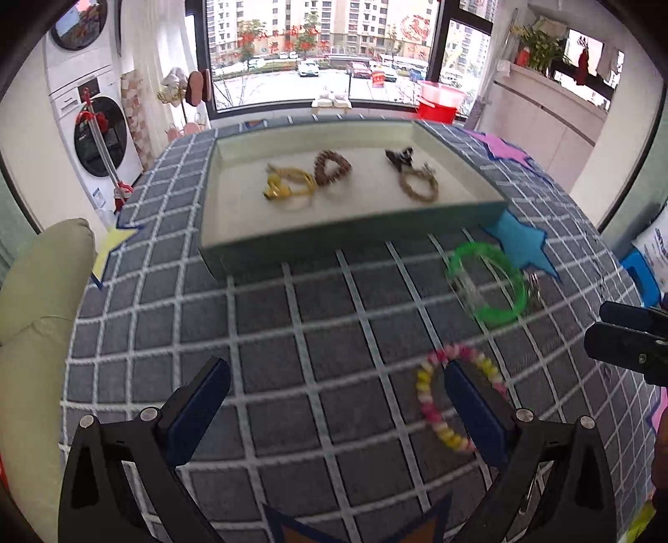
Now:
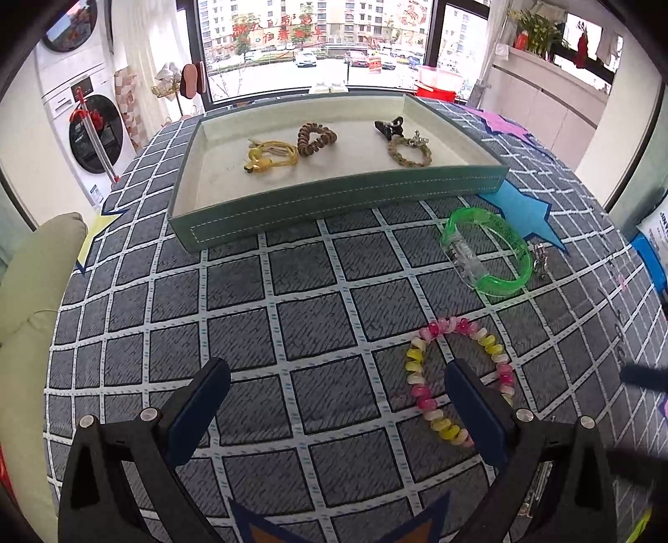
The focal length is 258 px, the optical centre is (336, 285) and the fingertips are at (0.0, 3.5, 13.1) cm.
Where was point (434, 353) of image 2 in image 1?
[440, 375]
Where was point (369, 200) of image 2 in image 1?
[383, 233]
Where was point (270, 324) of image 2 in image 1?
[298, 349]
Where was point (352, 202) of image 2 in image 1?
[367, 235]
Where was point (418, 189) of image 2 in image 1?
[427, 222]
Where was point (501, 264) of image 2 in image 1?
[499, 294]
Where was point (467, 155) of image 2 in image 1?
[471, 187]
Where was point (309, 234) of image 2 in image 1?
[329, 265]
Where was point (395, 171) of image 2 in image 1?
[407, 206]
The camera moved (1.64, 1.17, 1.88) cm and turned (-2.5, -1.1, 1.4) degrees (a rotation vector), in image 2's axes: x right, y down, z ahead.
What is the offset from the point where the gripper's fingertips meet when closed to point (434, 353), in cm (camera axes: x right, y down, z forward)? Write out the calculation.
In image 1: (440, 375)
Lens distortion: too large to triangulate
Depth by eye: about 12.8 cm
Right of the camera: about 5.3 cm
Down from the camera: about 3.6 cm
From the fingertips = (right, down, depth) - fingertips = (5.3, 3.6, 12.8) - (0.0, 3.5, 13.1) = (5.3, 0.1, -0.3) cm
Between the fingers? no
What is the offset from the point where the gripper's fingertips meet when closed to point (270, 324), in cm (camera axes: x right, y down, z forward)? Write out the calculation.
In image 1: (298, 349)
Lens distortion: small
Corrected for the turn = (298, 349) rotated by (2.5, 1.1, -1.4) degrees = (305, 338)
Parallax in x = 305 - 270 = 35 px
Pixels from centre = 305 - 336 = -31 px
Depth = (focal length * move right - pixels from centre * move ahead) / parallax = (258 * 1.64 - (-31) * 1.88) / 35 = (423.12 - (-58.28)) / 35 = 481.4 / 35 = 13.8 cm
Right of the camera = (x - centre x) * depth / focal length = (270 - 336) * 13.8 / 258 = -3.5 cm
Down from the camera = (y - centre y) * depth / focal length = (324 - 285) * 13.8 / 258 = 2.1 cm
From the fingertips = (right, down, depth) - fingertips = (-3.5, 2.1, 13.8) - (0.0, 3.5, 13.1) = (-3.5, -1.4, 0.7) cm
Between the fingers? maybe
